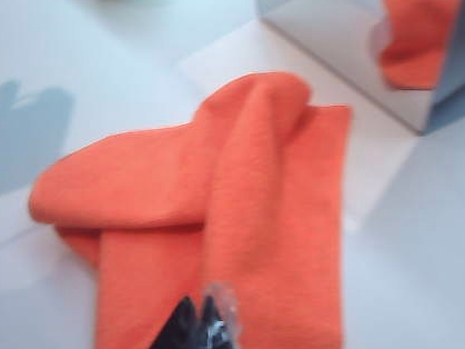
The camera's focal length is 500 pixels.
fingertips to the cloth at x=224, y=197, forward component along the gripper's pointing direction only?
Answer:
17.8cm along the approach axis.
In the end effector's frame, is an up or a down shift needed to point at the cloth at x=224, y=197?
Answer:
Go down.
